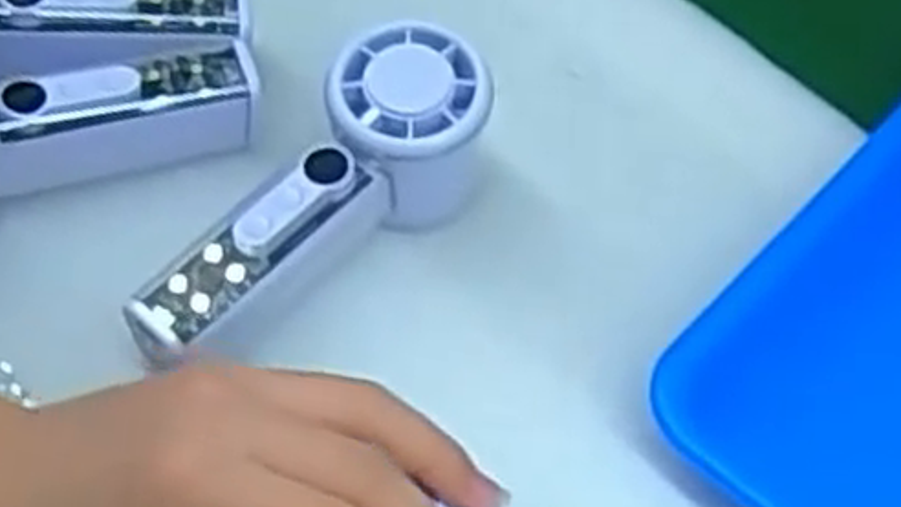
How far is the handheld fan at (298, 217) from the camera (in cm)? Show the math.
Endpoints: (447, 30), (156, 368)
Real size ≈ 15.9 cm
Size in the image = √((447 − 156)² + (368 − 30)²) = 446 px
Focal length ≈ 1400 px
Depth = focal length × real size / size in the image = 1400 × 15.9 / 446 = 49.9 cm
